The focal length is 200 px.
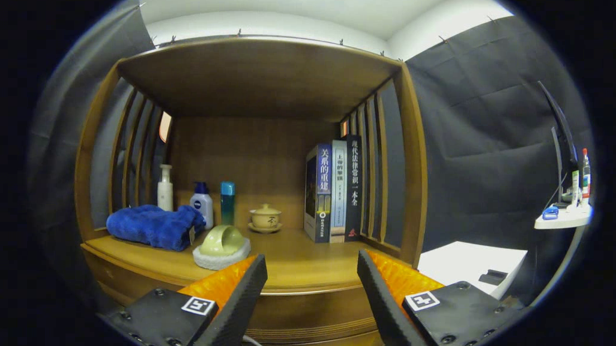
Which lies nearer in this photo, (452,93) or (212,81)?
(212,81)

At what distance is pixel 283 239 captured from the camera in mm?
433

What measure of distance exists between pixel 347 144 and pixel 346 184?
0.105 metres

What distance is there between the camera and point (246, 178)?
0.569 metres

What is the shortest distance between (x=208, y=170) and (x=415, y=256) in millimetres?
581

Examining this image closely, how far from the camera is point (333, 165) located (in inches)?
16.77

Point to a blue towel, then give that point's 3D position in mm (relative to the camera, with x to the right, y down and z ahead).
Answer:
[152, 226], at (-264, 101, 242)

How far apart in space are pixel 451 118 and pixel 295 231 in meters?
1.256

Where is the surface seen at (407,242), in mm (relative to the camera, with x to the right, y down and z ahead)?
(157, 125, 262)

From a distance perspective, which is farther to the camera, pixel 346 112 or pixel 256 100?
pixel 346 112

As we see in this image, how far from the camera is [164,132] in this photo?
18.47 inches

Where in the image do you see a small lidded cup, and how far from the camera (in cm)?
[265, 217], 47.8 cm

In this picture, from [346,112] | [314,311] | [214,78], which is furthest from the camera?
[346,112]

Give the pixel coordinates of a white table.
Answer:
(471, 262)

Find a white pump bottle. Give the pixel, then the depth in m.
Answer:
(165,188), 0.433 m

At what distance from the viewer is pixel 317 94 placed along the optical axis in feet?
1.417

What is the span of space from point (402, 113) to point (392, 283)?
1.021 ft

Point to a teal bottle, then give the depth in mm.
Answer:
[227, 202], 474 mm

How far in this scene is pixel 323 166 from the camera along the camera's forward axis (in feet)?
1.401

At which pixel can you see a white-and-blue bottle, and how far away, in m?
[202, 202], 0.460 m

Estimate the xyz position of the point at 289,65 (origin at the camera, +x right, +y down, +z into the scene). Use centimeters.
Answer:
(-3.5, -23.0, 31.4)

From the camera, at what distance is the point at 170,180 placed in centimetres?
45.7

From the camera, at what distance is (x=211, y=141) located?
0.559m
